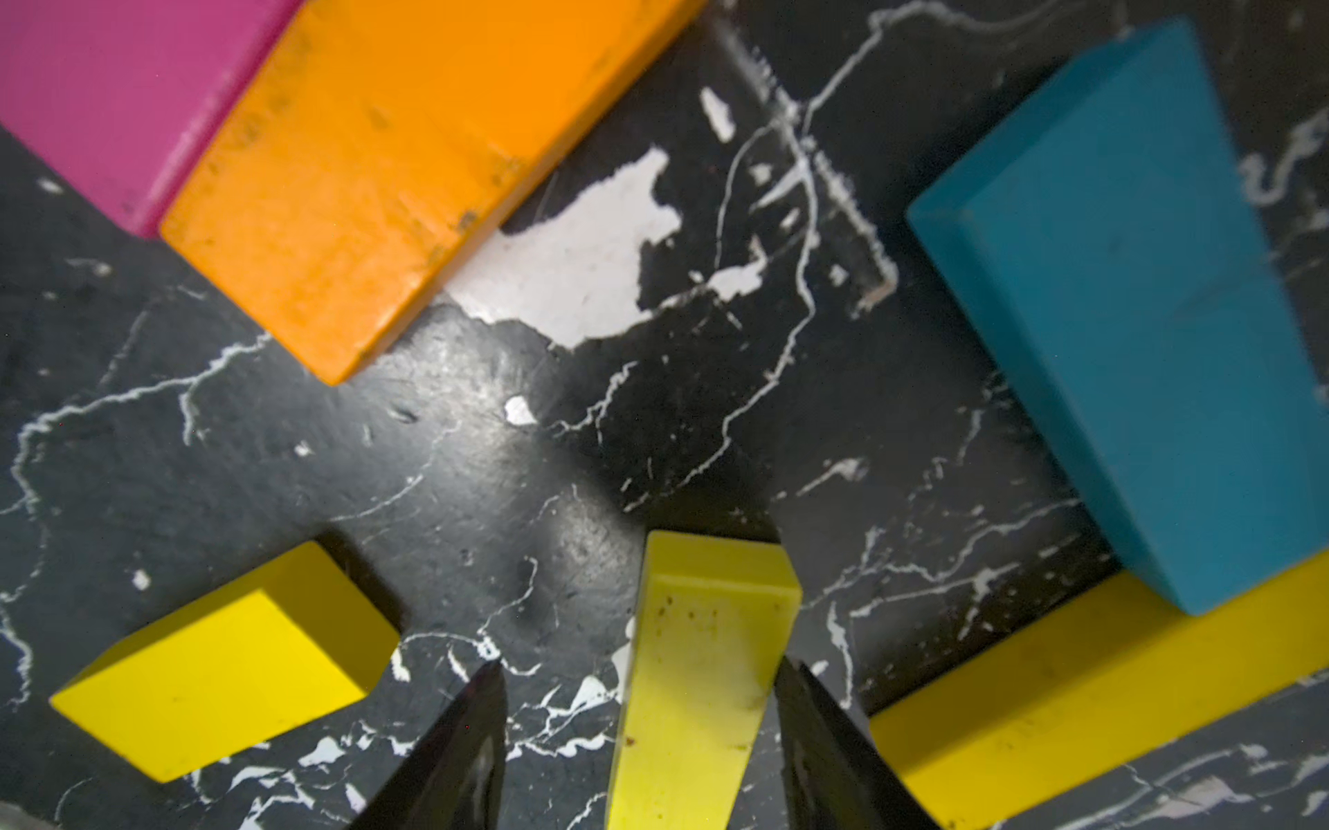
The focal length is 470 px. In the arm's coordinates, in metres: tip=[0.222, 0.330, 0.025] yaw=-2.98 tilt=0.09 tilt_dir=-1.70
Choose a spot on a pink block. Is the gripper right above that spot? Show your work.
Pink block: at (122, 76)
Where the gripper would land: (648, 685)
Error right in the picture ≈ -0.063 m
Error up in the picture ≈ 0.097 m
Picture right, in the arm's axes = (cos(yaw), sin(yaw)) = (cos(-2.98), sin(-2.98)) = (-0.987, -0.161)
Picture up, in the arm's axes = (-sin(yaw), cos(yaw)) = (0.161, -0.987)
Move = error right × picture right + error up × picture up = -0.063 × (-0.987, -0.161) + 0.097 × (0.161, -0.987) = (0.078, -0.086) m
New position = tip + move = (0.222, 0.330) + (0.078, -0.086) = (0.300, 0.244) m
Distance to move = √(0.078² + (-0.086)²) = 0.116 m
Lined up (within 0.02 m)? 0.116 ≥ 0.02, so no
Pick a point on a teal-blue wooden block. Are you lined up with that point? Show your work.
Teal-blue wooden block: at (1091, 234)
Where the gripper would land: (648, 685)
Error right in the picture ≈ 0.059 m
Error up in the picture ≈ 0.082 m
Picture right, in the arm's axes = (cos(yaw), sin(yaw)) = (cos(-2.98), sin(-2.98)) = (-0.987, -0.161)
Picture up, in the arm's axes = (-sin(yaw), cos(yaw)) = (0.161, -0.987)
Move = error right × picture right + error up × picture up = 0.059 × (-0.987, -0.161) + 0.082 × (0.161, -0.987) = (-0.045, -0.090) m
New position = tip + move = (0.222, 0.330) + (-0.045, -0.090) = (0.177, 0.240) m
Distance to move = √((-0.045)² + (-0.090)²) = 0.101 m
Lined up (within 0.02 m)? 0.101 ≥ 0.02, so no
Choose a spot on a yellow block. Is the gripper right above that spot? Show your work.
Yellow block: at (722, 592)
Where the gripper would land: (648, 685)
Error right in the picture ≈ 0.013 m
Error up in the picture ≈ 0.025 m
Picture right, in the arm's axes = (cos(yaw), sin(yaw)) = (cos(-2.98), sin(-2.98)) = (-0.987, -0.161)
Picture up, in the arm's axes = (-sin(yaw), cos(yaw)) = (0.161, -0.987)
Move = error right × picture right + error up × picture up = 0.013 × (-0.987, -0.161) + 0.025 × (0.161, -0.987) = (-0.009, -0.027) m
New position = tip + move = (0.222, 0.330) + (-0.009, -0.027) = (0.213, 0.303) m
Distance to move = √((-0.009)² + (-0.027)²) = 0.028 m
Lined up (within 0.02 m)? 0.028 ≥ 0.02, so no
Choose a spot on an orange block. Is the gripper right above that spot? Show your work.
Orange block: at (408, 113)
Where the gripper would land: (648, 685)
Error right in the picture ≈ -0.030 m
Error up in the picture ≈ 0.094 m
Picture right, in the arm's axes = (cos(yaw), sin(yaw)) = (cos(-2.98), sin(-2.98)) = (-0.987, -0.161)
Picture up, in the arm's axes = (-sin(yaw), cos(yaw)) = (0.161, -0.987)
Move = error right × picture right + error up × picture up = -0.030 × (-0.987, -0.161) + 0.094 × (0.161, -0.987) = (0.045, -0.088) m
New position = tip + move = (0.222, 0.330) + (0.045, -0.088) = (0.267, 0.242) m
Distance to move = √(0.045² + (-0.088)²) = 0.099 m
Lined up (within 0.02 m)? 0.099 ≥ 0.02, so no
